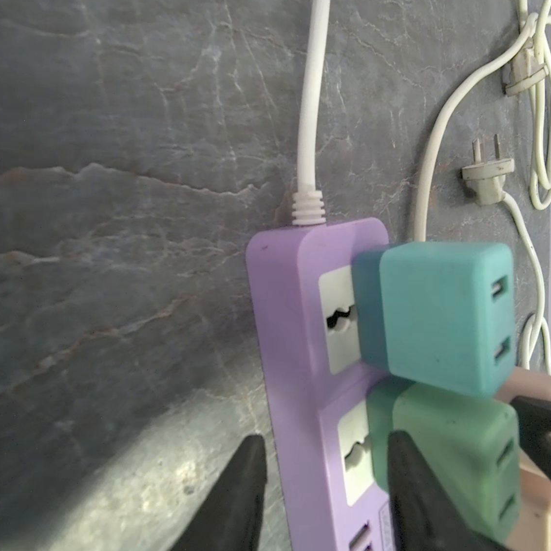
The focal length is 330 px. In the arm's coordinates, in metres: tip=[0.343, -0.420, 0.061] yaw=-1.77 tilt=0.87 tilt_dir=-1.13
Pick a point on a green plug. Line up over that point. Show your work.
Green plug: at (454, 449)
Spot straight below the gripper: (239, 410)
Offset right in the picture: about 0.033 m
Offset up in the picture: about -0.001 m
Picture right, in the arm's axes = (cos(yaw), sin(yaw)) = (cos(-1.77), sin(-1.77)) = (-0.198, -0.980)
Picture up, in the arm's axes = (-sin(yaw), cos(yaw)) = (0.980, -0.198)
Move = offset right * picture right + offset up * picture up = 0.033 * (-0.198, -0.980) + (-0.001) * (0.980, -0.198) = (-0.008, -0.032) m
Goal = tip + move = (0.343, -0.420) + (-0.008, -0.032) = (0.335, -0.452) m
Length of the move = sqrt((-0.008)^2 + (-0.032)^2) = 0.033 m
Lined up before moving (within 0.02 m)? 0.033 >= 0.02, so no
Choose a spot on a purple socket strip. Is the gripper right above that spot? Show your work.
Purple socket strip: at (292, 333)
Spot straight below the gripper: (239, 410)
Offset right in the picture: about 0.006 m
Offset up in the picture: about 0.030 m
Picture right, in the arm's axes = (cos(yaw), sin(yaw)) = (cos(-1.77), sin(-1.77)) = (-0.198, -0.980)
Picture up, in the arm's axes = (-sin(yaw), cos(yaw)) = (0.980, -0.198)
Move = offset right * picture right + offset up * picture up = 0.006 * (-0.198, -0.980) + 0.030 * (0.980, -0.198) = (0.028, -0.012) m
Goal = tip + move = (0.343, -0.420) + (0.028, -0.012) = (0.371, -0.432) m
Length of the move = sqrt(0.028^2 + (-0.012)^2) = 0.030 m
Lined up (within 0.02 m)? 0.030 >= 0.02, so no
